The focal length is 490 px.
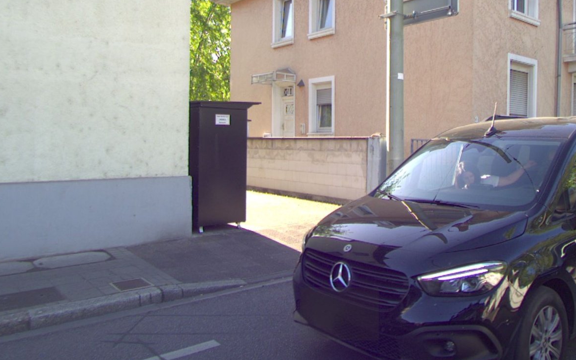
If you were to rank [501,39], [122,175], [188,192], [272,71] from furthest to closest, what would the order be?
[272,71]
[501,39]
[188,192]
[122,175]

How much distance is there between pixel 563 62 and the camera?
1476 cm

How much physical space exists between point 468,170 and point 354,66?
422 inches

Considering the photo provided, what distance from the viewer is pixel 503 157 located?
4959 millimetres

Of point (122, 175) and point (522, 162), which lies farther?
point (122, 175)

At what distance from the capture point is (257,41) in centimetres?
1916

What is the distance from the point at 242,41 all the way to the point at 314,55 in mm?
4847

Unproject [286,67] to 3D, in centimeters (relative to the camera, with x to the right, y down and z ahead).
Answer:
(-4, -390, 1746)

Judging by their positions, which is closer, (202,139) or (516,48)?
(202,139)

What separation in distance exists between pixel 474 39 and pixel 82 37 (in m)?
9.18

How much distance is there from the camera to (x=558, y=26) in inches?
564

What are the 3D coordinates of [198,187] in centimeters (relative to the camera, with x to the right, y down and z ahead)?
(-134, 11, 751)

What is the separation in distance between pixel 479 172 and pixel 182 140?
423cm

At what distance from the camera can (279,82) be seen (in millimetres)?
18403

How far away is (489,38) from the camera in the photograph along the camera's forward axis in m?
12.1

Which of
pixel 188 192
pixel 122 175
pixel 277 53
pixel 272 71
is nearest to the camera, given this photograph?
pixel 122 175

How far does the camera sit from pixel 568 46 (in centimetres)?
1486

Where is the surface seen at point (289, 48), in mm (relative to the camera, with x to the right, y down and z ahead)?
(68, -4613, 17546)

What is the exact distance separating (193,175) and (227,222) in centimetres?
121

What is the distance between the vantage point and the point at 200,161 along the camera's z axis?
24.2 ft

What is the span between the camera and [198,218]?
7557mm

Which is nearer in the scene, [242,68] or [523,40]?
[523,40]

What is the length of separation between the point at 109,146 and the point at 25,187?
3.58ft
